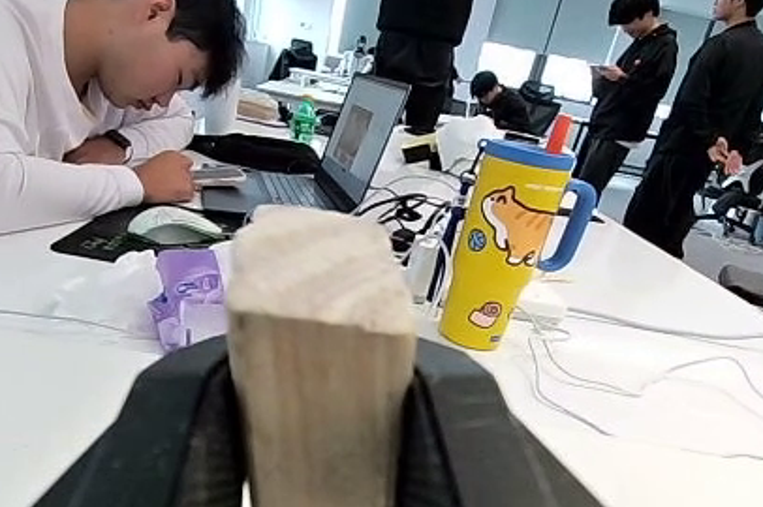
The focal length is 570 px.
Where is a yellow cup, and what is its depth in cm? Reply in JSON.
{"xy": [521, 184], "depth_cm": 54.6}
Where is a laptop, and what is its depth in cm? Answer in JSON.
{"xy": [371, 109], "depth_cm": 100.7}
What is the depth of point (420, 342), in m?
0.084
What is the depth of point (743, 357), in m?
0.745
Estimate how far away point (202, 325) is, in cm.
48.7
